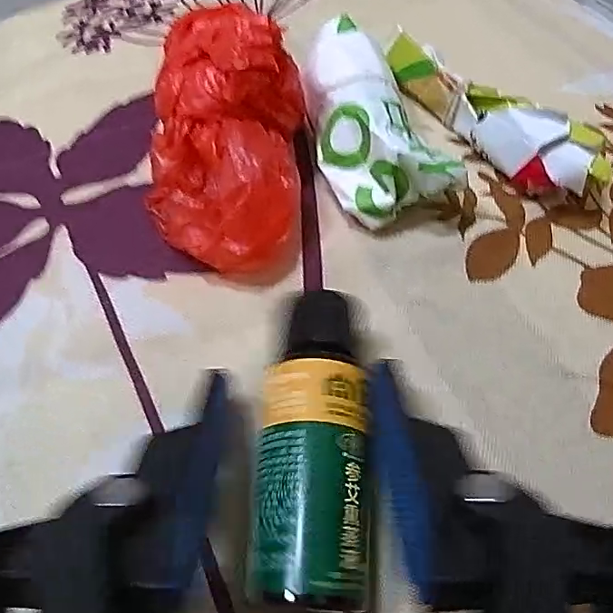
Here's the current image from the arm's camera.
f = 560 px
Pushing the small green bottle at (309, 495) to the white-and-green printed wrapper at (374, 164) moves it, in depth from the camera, farther
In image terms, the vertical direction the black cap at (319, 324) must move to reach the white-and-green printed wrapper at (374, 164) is up.
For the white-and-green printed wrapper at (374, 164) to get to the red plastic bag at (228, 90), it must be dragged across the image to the left.
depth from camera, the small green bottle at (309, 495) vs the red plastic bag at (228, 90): closer
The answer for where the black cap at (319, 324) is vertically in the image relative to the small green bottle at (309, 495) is up.
